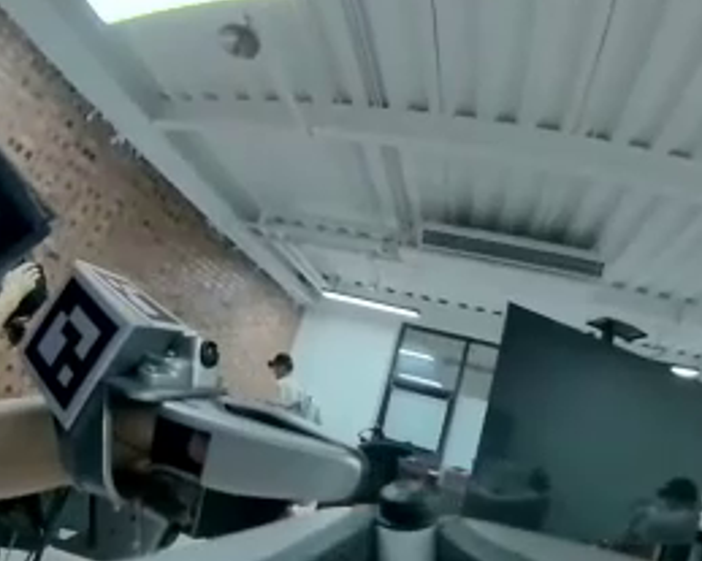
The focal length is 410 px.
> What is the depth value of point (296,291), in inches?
Approx. 196.5 in
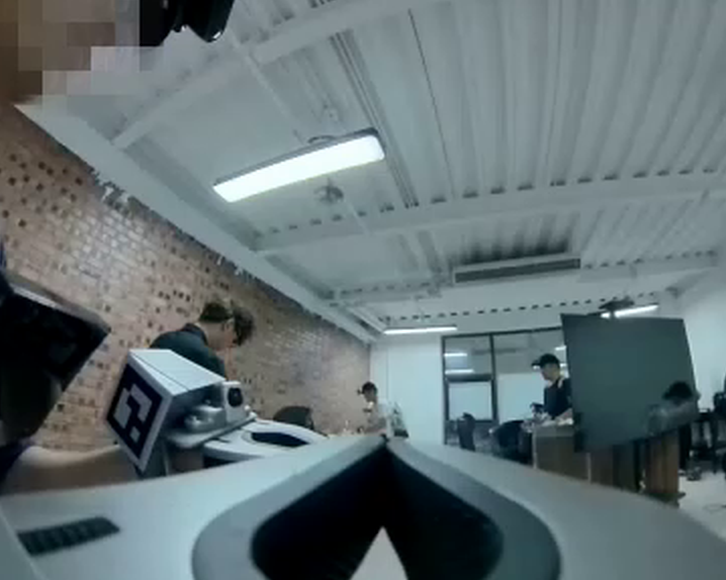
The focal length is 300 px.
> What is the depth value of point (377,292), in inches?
Approx. 169.4 in
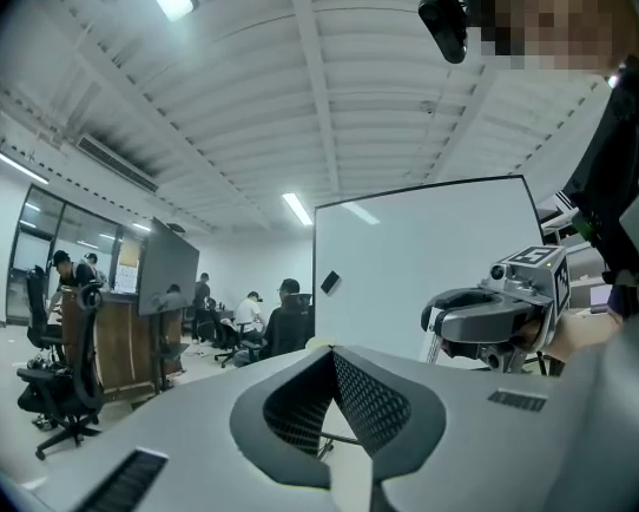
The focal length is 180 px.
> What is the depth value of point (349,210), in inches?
Approx. 37.6 in
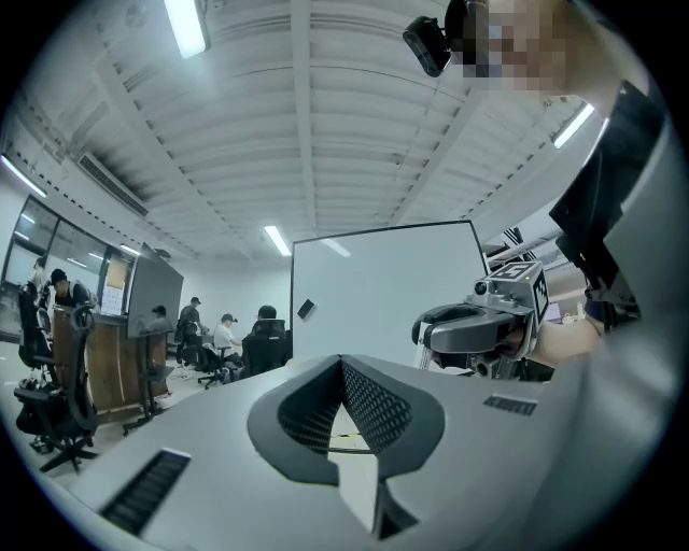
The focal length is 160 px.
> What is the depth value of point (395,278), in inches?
Approx. 35.0 in
